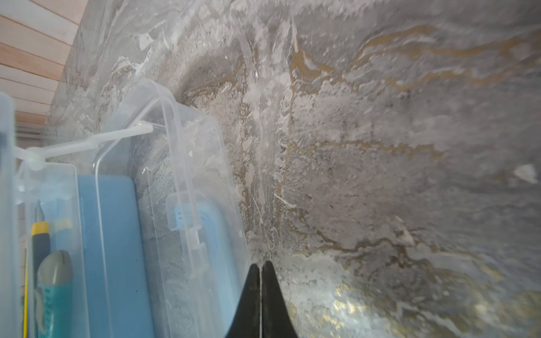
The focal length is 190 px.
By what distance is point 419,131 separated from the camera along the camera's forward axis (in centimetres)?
8.7

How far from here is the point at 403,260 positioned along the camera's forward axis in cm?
9.0

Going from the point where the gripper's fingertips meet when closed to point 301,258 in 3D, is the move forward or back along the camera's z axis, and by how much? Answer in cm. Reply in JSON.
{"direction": "forward", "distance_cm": 2.5}

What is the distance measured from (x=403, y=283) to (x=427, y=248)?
0.020 metres

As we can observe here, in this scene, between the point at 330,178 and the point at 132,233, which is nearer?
the point at 330,178

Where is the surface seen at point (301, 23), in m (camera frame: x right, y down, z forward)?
(0.028, -0.085, 0.120)

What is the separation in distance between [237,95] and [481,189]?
143mm

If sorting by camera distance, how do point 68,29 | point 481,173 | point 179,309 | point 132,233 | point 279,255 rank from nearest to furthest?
point 481,173
point 279,255
point 179,309
point 132,233
point 68,29

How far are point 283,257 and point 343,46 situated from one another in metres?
0.126

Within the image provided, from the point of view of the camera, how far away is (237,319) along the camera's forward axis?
6.2 centimetres

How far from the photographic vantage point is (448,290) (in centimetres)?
8.2

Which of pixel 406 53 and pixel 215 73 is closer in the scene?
pixel 406 53

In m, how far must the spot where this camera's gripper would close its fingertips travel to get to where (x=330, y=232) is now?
0.048

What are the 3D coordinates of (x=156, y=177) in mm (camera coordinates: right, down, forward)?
(-114, 12, 214)

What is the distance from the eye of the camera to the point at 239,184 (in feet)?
0.483

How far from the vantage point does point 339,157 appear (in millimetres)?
107

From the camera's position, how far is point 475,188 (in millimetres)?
77

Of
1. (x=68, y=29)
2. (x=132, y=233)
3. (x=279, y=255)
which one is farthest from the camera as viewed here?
(x=68, y=29)

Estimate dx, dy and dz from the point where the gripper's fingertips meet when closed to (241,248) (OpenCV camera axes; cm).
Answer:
(-1.1, 0.9, 5.1)

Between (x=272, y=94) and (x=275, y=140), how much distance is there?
0.030 meters

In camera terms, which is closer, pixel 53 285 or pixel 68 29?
pixel 53 285

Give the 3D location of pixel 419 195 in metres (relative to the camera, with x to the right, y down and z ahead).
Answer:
(0.075, 0.013, 0.087)

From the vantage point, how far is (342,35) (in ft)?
0.348

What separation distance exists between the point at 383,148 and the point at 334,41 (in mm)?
64

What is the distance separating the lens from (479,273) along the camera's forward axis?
0.076 m

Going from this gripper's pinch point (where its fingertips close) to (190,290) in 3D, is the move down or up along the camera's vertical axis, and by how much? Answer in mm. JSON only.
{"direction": "down", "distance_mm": 58}

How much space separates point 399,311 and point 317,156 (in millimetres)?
81
